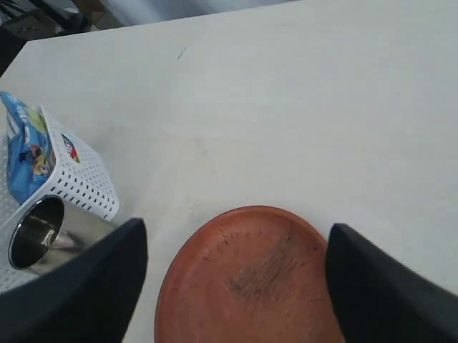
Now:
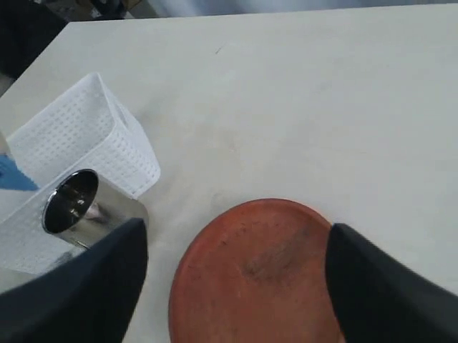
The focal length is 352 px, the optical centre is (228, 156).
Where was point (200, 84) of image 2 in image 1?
[167, 93]
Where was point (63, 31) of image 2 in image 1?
[21, 51]
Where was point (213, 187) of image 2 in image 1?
[190, 200]
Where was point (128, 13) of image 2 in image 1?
[93, 26]
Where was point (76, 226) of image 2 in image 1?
[46, 258]
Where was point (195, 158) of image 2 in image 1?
[169, 171]
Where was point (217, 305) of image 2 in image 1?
[205, 327]
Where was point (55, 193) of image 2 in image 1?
[19, 225]
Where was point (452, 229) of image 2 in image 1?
[438, 220]
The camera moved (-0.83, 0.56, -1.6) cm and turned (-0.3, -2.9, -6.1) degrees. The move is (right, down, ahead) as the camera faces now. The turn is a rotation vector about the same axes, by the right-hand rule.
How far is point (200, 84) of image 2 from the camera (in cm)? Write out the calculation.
In image 1: (167, 93)
Lens distortion: small
Without the rotation = (167, 93) rotated by (0.3, 2.9, 6.1) degrees = (192, 86)
Shift in x = 192 - 200 = -8 px, too small to triangulate
Depth by eye ≈ 47.6 cm
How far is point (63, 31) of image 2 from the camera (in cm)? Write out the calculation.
In image 1: (21, 51)
Lens distortion: small
Without the rotation = (21, 51) rotated by (0.3, 2.9, 6.1) degrees = (56, 32)
Shift in x = 56 - 63 = -7 px, too small to triangulate
Depth by eye ≈ 87.3 cm
